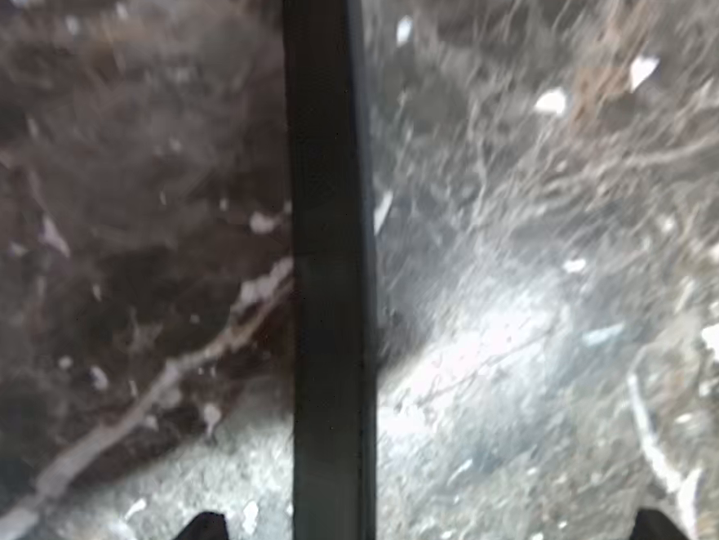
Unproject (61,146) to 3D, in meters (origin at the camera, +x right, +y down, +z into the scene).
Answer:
(-0.054, -0.022, 0.108)

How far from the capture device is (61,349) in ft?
0.377

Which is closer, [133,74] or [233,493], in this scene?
[133,74]

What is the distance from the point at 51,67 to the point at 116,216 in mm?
27

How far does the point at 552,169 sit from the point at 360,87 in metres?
0.052

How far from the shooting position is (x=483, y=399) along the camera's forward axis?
13.8cm

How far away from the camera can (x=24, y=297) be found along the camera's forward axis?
0.112 meters

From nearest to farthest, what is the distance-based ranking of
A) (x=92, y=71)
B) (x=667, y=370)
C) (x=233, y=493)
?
1. (x=92, y=71)
2. (x=233, y=493)
3. (x=667, y=370)

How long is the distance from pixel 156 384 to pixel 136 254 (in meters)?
0.025

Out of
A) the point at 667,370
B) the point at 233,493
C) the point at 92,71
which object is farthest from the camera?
the point at 667,370

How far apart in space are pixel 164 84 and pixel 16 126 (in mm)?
26

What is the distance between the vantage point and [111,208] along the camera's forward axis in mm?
112

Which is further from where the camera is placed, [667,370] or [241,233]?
[667,370]

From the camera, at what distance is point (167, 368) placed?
0.120m

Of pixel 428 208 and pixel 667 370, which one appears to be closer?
pixel 428 208

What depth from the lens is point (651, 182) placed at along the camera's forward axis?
0.137 meters

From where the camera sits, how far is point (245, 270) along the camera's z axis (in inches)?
4.70

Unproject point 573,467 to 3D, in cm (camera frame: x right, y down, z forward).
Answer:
(6.0, 5.1, 14.9)

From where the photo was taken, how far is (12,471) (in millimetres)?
118

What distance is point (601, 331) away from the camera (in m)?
0.143

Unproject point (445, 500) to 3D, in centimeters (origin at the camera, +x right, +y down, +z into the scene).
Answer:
(2.3, 5.4, 14.2)

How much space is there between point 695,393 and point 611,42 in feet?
0.324

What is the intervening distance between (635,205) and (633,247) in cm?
1.1
